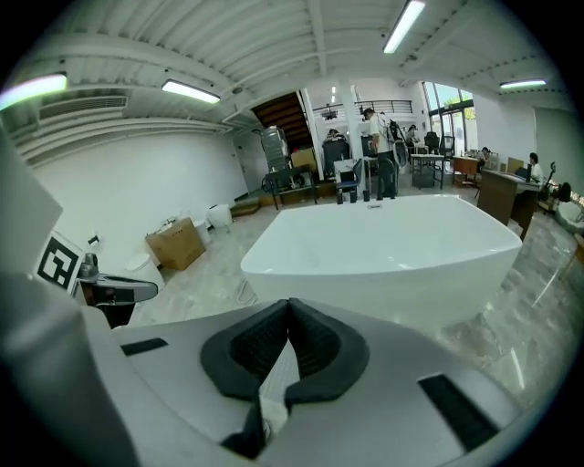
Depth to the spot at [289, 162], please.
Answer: 3.13 m
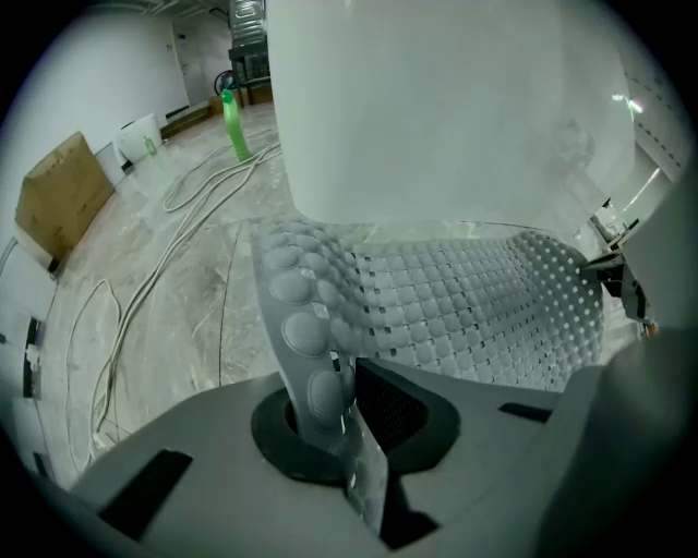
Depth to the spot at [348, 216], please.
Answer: 0.27 m
